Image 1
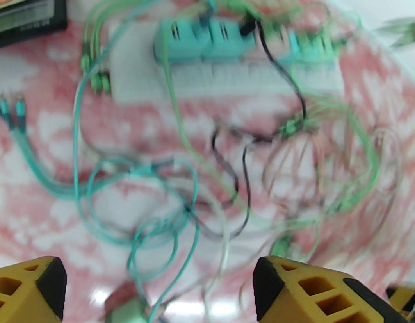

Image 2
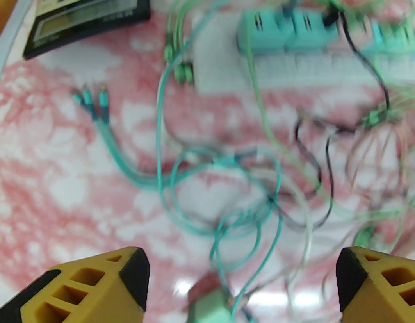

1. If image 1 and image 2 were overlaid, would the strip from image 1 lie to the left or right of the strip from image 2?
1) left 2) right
1
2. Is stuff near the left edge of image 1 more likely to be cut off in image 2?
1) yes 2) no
2
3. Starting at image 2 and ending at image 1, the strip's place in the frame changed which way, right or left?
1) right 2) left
2
